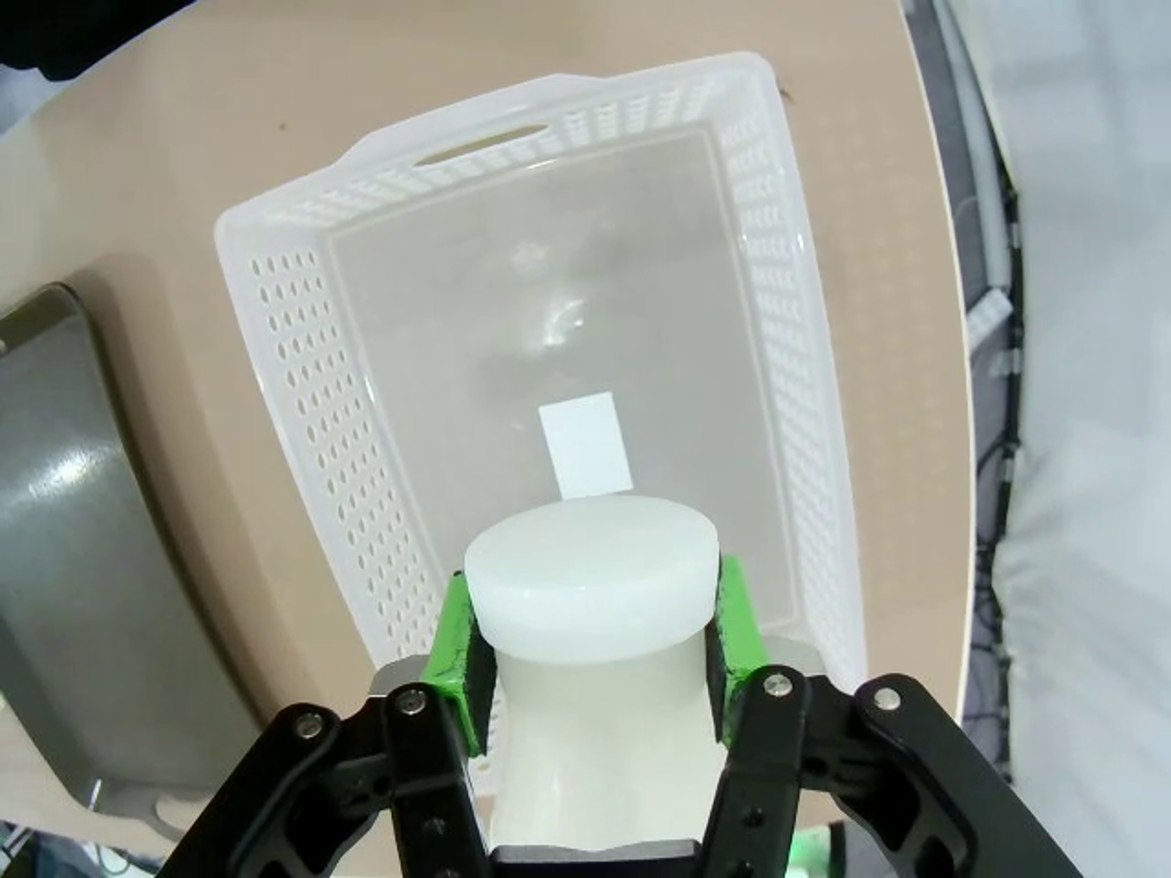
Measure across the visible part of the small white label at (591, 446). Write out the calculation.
True span ≈ 3.6 cm
Opposite edges: (552, 456), (623, 439)
Apparent span = √((623 - 552)² + (456 - 439)²) = 73 px
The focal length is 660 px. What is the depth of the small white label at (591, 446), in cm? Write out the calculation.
Depth = focal length × true span / apparent span = 660 × 3.6 / 73 = 32.5 cm
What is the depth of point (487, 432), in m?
0.321
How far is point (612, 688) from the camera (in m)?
0.123
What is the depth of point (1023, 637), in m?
1.248
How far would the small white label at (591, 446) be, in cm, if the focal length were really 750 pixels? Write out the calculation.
Depth = focal length × true span / apparent span = 750 × 3.6 / 73 = 37.0 cm
